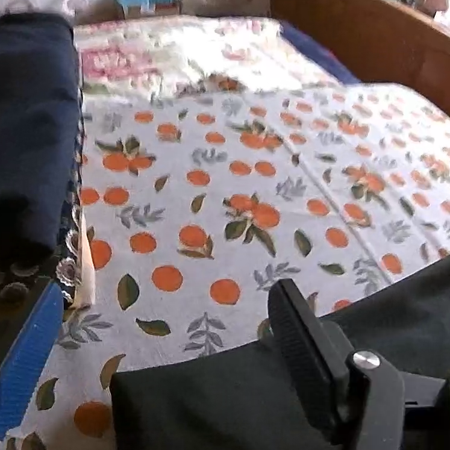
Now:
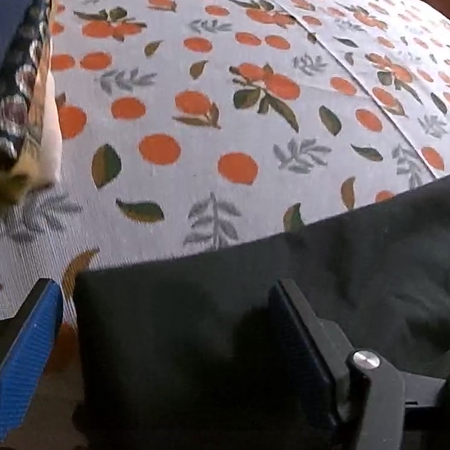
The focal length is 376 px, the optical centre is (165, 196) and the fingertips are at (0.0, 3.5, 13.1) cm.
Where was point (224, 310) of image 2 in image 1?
[216, 398]
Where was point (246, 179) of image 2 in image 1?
[231, 300]
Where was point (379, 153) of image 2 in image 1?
[341, 268]
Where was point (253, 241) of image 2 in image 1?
[234, 348]
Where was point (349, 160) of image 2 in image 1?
[314, 277]
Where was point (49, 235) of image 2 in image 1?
[90, 344]
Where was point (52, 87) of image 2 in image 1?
[84, 226]
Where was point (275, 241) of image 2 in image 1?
[248, 349]
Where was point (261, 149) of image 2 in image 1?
[244, 274]
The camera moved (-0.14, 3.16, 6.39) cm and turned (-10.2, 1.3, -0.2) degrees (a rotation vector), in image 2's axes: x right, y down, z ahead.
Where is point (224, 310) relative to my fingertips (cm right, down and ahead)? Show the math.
In image 1: (216, 398)
Lens distortion: too large to triangulate
Estimated depth: about 12.1 cm
Right of the camera: about 2.0 cm
Down from the camera: about 3.8 cm
Offset = (right, down, depth) - fingertips = (2.0, 3.8, 12.1) - (0.0, 3.5, 13.1) = (2.0, 0.3, -1.0) cm
Between the fingers? maybe
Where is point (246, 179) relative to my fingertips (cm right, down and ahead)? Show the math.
In image 1: (231, 300)
Lens distortion: too large to triangulate
Estimated depth: about 16.9 cm
Right of the camera = (x - centre x) * depth / focal length = (246 - 165) * 16.9 / 376 = 3.6 cm
Down from the camera = (y - centre y) * depth / focal length = (179 - 196) * 16.9 / 376 = -0.8 cm
Offset = (right, down, depth) - fingertips = (3.6, -0.8, 16.9) - (0.0, 3.5, 13.1) = (3.6, -4.3, 3.8) cm
Between the fingers? no
